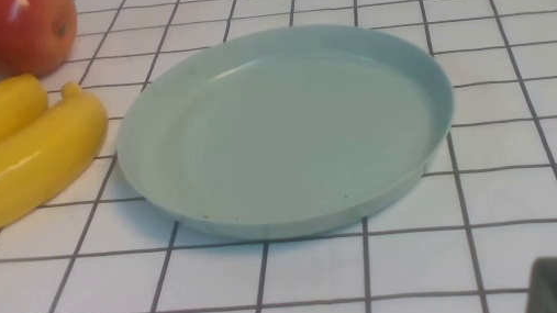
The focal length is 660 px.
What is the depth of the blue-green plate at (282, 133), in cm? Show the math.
True span: about 18.6 cm
Edges: (119, 160), (452, 105)
Span in pixels = sqrt((452 - 119)^2 + (160 - 105)^2) = 338 px
Depth = focal length * true span / span in pixels = 660 * 18.6 / 338 = 36.3 cm
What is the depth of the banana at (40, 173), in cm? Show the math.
True span: about 3.9 cm
Edges: (12, 136), (57, 194)
Span in pixels = sqrt((57 - 12)^2 + (194 - 136)^2) = 73 px
Depth = focal length * true span / span in pixels = 660 * 3.9 / 73 = 35.3 cm
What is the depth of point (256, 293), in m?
0.304
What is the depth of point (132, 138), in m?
0.386
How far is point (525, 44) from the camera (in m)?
0.432
